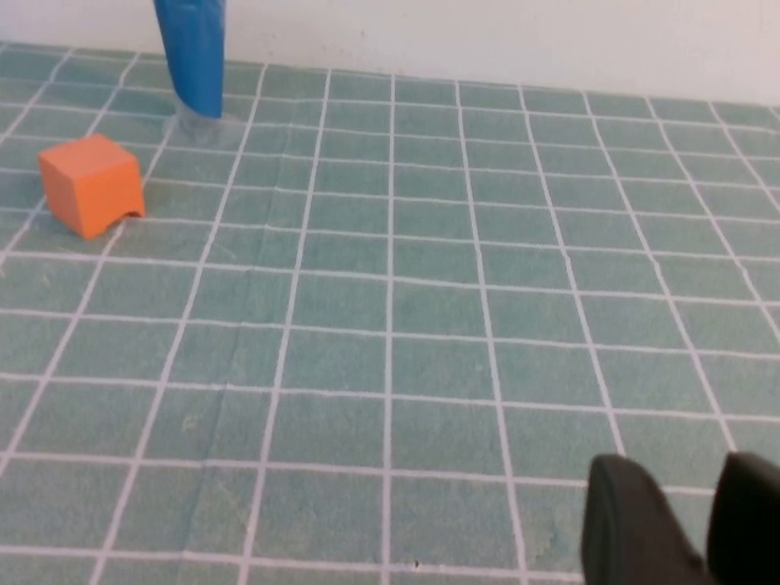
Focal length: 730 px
Give me the width of the orange block at (90, 176), please. (in millimeters)
About 50 millimetres, judging by the image.
Work out how far the orange block at (90, 176) is from the camera's viewpoint. (in millimeters)
Looks like 371 millimetres.
